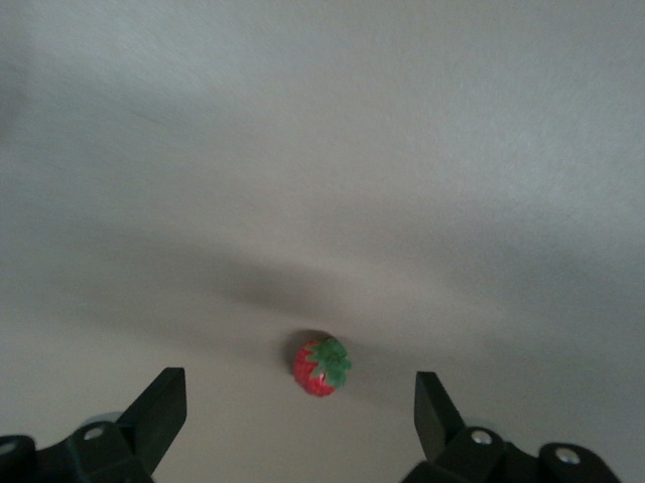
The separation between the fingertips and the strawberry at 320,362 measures 5.6 centimetres.
